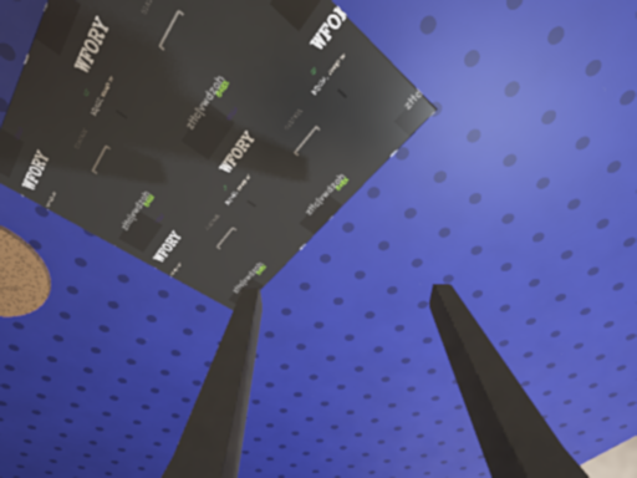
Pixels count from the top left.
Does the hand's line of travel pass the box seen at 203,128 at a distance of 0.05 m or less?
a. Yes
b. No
b
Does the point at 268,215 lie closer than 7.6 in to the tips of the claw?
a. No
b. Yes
b
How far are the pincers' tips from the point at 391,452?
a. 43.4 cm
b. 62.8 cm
a
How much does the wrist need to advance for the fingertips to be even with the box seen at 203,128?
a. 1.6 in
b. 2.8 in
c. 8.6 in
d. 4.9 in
b
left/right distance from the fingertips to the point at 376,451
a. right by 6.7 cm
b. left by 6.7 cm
a
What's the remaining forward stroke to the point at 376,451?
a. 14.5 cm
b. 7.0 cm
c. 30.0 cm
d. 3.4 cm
a
